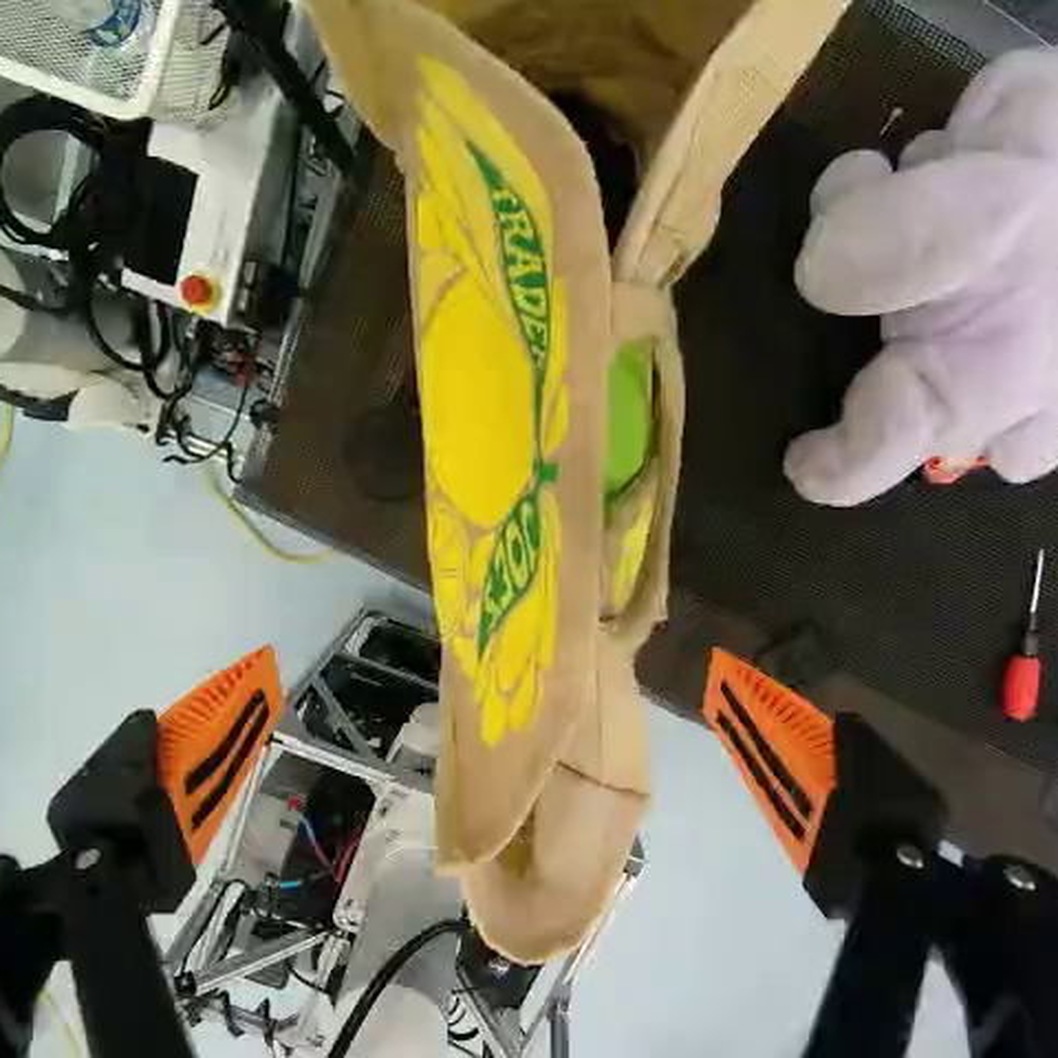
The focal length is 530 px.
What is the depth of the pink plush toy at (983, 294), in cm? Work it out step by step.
Physical size ≈ 25.0 cm
Opposite edges: (974, 458), (997, 60)
Size in the image = sqrt((997 - 974)^2 + (458 - 60)^2) = 399 px
Distance = focal length * physical size / size in the image = 530 * 25.0 / 399 = 33.2 cm
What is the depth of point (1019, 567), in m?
0.506
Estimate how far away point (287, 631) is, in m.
1.260
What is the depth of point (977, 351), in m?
0.349
